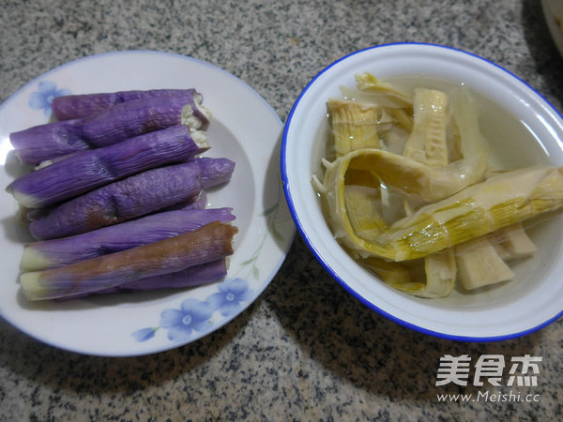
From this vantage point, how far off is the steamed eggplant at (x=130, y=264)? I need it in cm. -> 34.1 centimeters
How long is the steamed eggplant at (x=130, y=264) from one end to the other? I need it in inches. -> 5.7 inches
